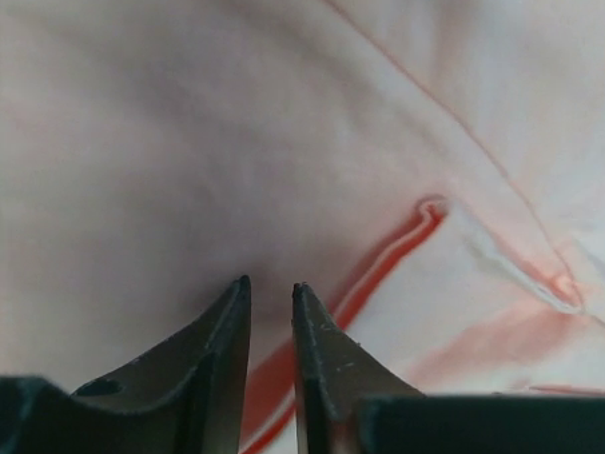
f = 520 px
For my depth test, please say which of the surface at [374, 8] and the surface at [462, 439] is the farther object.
The surface at [374, 8] is further.
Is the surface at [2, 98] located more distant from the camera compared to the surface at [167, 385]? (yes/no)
Yes
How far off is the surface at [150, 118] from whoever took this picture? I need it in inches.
About 5.0 in from the camera.
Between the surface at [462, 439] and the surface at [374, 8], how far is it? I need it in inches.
4.9 in
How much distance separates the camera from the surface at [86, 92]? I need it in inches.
Its depth is about 4.7 in.
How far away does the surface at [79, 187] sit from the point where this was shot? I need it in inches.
That's 5.0 in.
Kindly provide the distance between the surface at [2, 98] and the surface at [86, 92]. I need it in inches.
Looks like 0.7 in.
